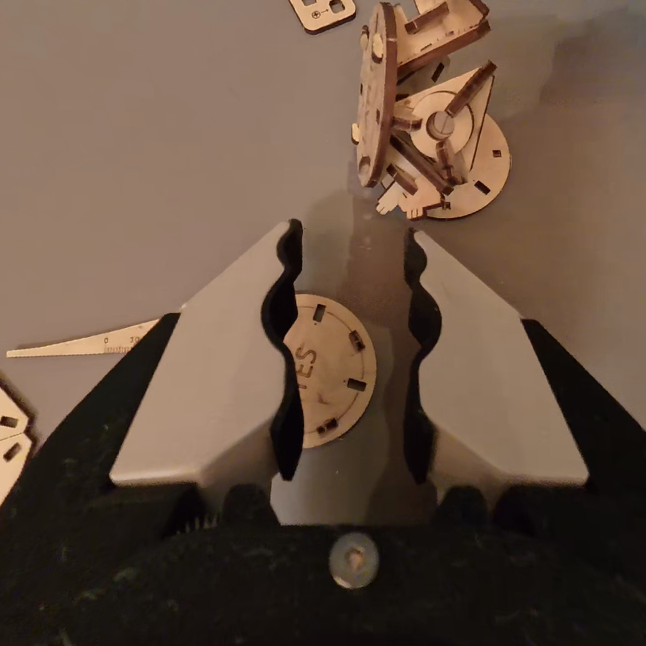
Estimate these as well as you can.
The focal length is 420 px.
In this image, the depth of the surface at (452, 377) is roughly eight centimetres.
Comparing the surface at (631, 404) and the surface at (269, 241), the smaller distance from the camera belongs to the surface at (269, 241).
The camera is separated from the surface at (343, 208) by sixteen centimetres.
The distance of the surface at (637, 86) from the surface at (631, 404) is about thirteen centimetres.
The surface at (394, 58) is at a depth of ten centimetres.
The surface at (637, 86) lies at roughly sixteen centimetres from the camera.
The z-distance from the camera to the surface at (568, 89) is sixteen centimetres.
